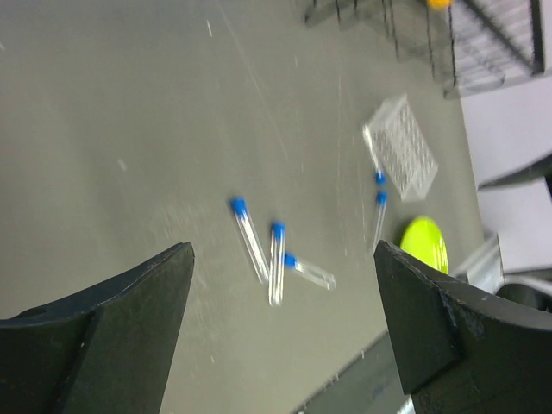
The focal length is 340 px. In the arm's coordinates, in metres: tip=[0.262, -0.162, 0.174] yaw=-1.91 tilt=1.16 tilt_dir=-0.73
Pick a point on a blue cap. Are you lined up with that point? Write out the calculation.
Blue cap: pixel (238, 204)
Going straight down, the gripper lands at: (153, 252)
Gap right in the image ≈ 0.075 m
Gap up in the image ≈ 0.046 m
Image right, in the arm's axes = (cos(yaw), sin(yaw)) = (cos(-1.91), sin(-1.91)) = (-0.333, -0.943)
Image up, in the arm's axes = (-sin(yaw), cos(yaw)) = (0.943, -0.333)
Move = gap right × image right + gap up × image up = 0.075 × (-0.333, -0.943) + 0.046 × (0.943, -0.333) = (0.018, -0.086) m
New position = tip + move = (0.262, -0.162) + (0.018, -0.086) = (0.280, -0.248) m
Length of the move = √(0.018² + (-0.086)²) = 0.088 m
Lined up (within 0.02 m)? 0.088 ≥ 0.02, so no
